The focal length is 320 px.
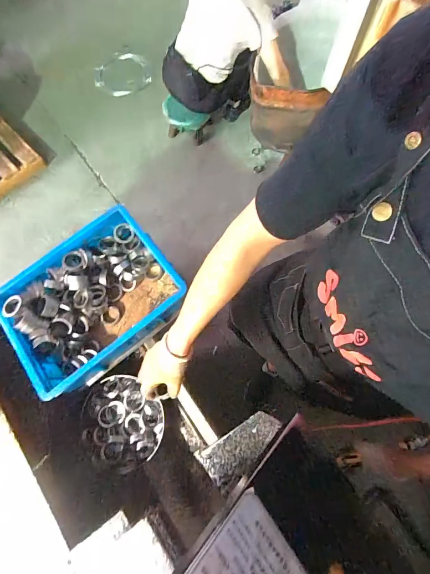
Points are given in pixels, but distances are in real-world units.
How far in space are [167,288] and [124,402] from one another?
0.27 meters

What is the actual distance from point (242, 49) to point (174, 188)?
70.6 cm

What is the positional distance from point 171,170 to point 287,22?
2.844ft

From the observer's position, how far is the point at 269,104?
1447 millimetres

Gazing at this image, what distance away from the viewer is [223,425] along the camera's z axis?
68.1 cm

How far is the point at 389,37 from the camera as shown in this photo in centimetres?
22.8

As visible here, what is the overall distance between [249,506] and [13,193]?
1.89 metres

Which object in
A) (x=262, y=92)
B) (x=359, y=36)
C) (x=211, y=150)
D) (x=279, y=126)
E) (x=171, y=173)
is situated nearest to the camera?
(x=359, y=36)

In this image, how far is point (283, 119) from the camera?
151.1cm

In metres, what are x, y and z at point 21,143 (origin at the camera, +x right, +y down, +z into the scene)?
(-1.058, -0.789, 1.667)

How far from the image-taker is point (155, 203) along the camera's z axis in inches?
64.36

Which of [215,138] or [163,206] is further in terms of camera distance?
[215,138]

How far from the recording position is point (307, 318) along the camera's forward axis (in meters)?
0.53

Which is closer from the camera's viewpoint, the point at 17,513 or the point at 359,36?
the point at 17,513

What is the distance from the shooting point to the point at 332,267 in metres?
0.43

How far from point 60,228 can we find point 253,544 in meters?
1.89

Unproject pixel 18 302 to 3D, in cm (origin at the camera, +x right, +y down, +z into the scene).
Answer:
(-41.1, 3.0, 65.8)

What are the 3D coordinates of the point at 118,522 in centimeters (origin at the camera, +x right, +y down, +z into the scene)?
(-15.9, 38.5, 54.4)

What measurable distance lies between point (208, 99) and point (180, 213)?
0.61m

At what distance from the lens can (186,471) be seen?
2.424ft

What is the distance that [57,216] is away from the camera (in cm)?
177.1

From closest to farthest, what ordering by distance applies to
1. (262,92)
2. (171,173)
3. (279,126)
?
(262,92) < (279,126) < (171,173)

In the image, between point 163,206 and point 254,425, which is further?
point 163,206
